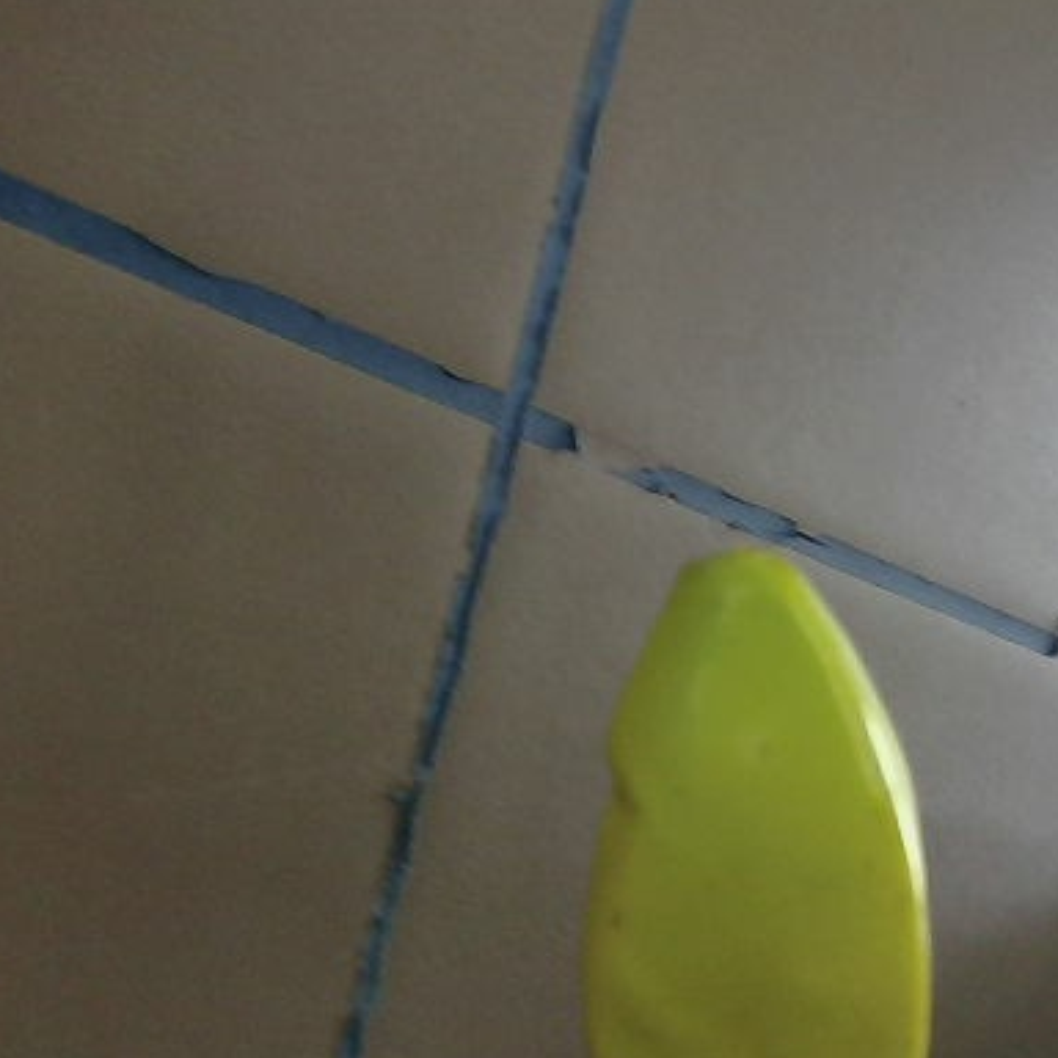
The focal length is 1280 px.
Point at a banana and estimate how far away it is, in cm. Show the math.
Pixel: (759, 885)
Edges: (596, 863), (921, 863)
Size in pixels = 921 − 596 = 325 px
Real size ≈ 3.8 cm
Depth = focal length × real size / size in pixels = 1280 × 3.8 / 325 = 15.0 cm
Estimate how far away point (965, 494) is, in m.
0.513
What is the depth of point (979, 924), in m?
0.541
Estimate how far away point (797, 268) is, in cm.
44.3
